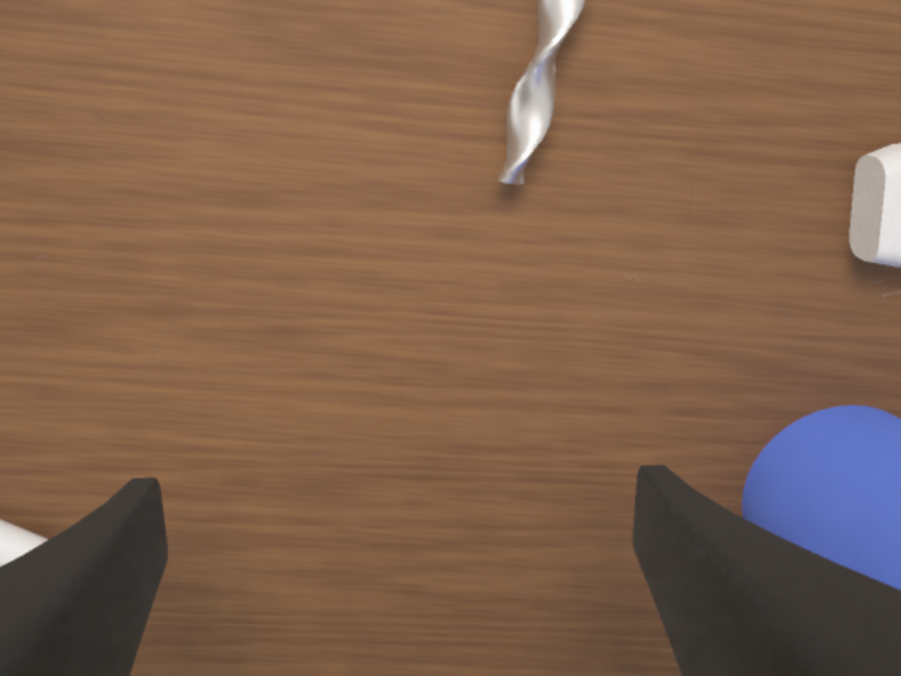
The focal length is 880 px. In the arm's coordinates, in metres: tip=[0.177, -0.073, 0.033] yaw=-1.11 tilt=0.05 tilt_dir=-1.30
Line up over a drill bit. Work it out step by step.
Drill bit: at (539, 75)
Going straight down, the gripper lands at: (387, 415)
Error right in the picture ≈ 0.030 m
Error up in the picture ≈ 0.074 m
Picture right, in the arm's axes = (cos(yaw), sin(yaw)) = (cos(-1.11), sin(-1.11)) = (0.445, -0.896)
Picture up, in the arm's axes = (-sin(yaw), cos(yaw)) = (0.896, 0.445)
Move = error right × picture right + error up × picture up = 0.030 × (0.445, -0.896) + 0.074 × (0.896, 0.445) = (0.080, 0.006) m
Goal = tip + move = (0.177, -0.073) + (0.080, 0.006) = (0.257, -0.067) m
Distance to move = √(0.080² + 0.006²) = 0.080 m
Already lined up (within 0.02 m)? 0.080 ≥ 0.02, so no
